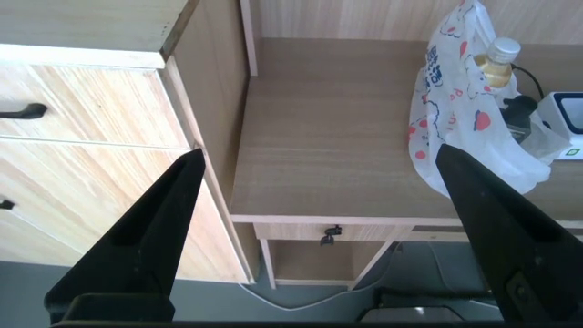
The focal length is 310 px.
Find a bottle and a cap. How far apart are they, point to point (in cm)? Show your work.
Bottle: at (493, 62), depth: about 45.3 cm
Cap: at (505, 46), depth: about 43.6 cm
Gap across the image: about 1.8 cm
Depth gap = 45.3 - 43.6 = 1.7 cm
Distance = sqrt(gap across the image^2 + depth gap^2) = sqrt(1.8^2 + 1.7^2) = 2.5 cm
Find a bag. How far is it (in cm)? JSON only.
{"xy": [456, 118], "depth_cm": 46.5}
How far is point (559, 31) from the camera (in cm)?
71.2
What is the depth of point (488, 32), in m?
0.499
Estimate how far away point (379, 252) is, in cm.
73.3
